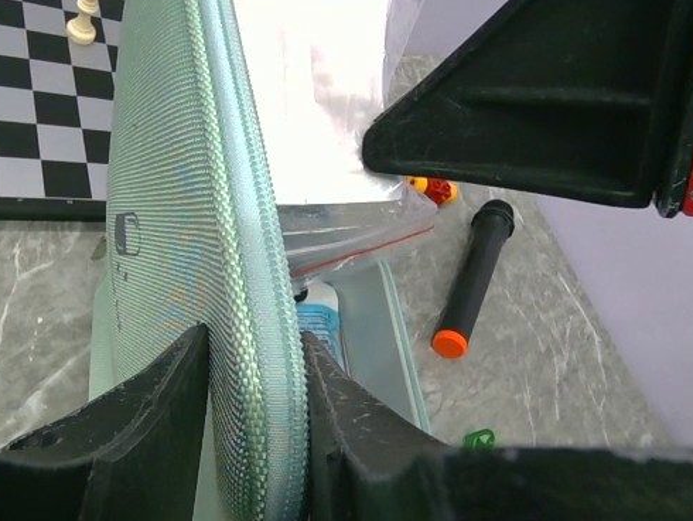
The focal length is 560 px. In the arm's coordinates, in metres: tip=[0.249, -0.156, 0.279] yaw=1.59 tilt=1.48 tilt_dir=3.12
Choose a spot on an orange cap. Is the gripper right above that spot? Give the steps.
Orange cap: pixel (450, 343)
Spot straight below the gripper: (65, 510)
Offset right in the picture ≈ 0.327 m
Offset up in the picture ≈ 0.186 m
Picture right, in the arm's axes = (cos(yaw), sin(yaw)) = (cos(1.59), sin(1.59)) = (-0.019, 1.000)
Picture up, in the arm's axes = (-sin(yaw), cos(yaw)) = (-1.000, -0.019)
Move = offset right · picture right + offset up · picture up = 0.327 · (-0.019, 1.000) + 0.186 · (-1.000, -0.019) = (-0.192, 0.323) m
Target = tip + move = (0.249, -0.156) + (-0.192, 0.323) = (0.057, 0.167) m
Length of the move = √((-0.192)² + 0.323²) = 0.376 m
Lined up (within 0.02 m)? 0.376 ≥ 0.02, so no
